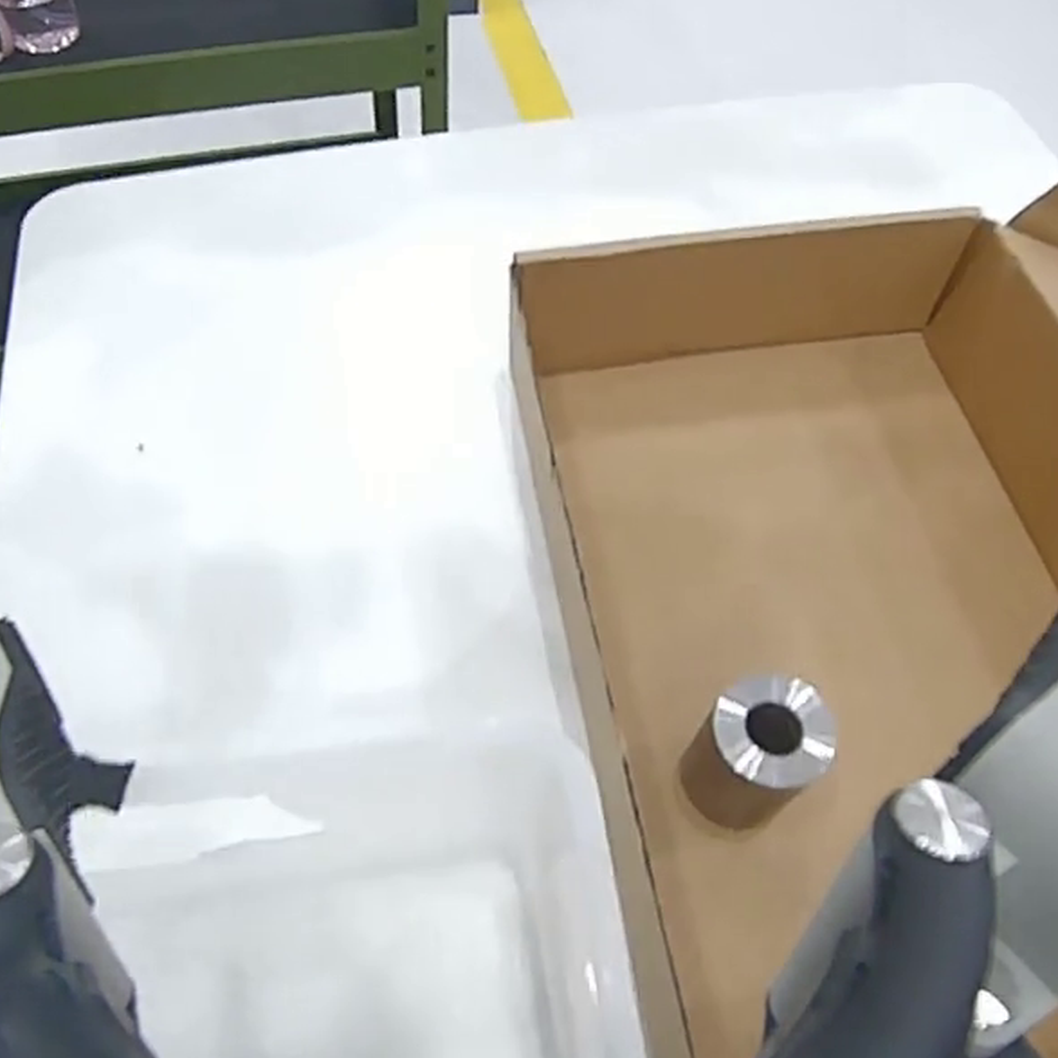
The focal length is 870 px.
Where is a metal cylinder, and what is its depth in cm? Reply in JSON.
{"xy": [768, 738], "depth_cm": 27.4}
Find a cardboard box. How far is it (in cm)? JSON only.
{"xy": [848, 460], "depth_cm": 37.7}
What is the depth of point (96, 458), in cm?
39.5
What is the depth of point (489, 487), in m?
0.38
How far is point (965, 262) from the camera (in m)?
0.38
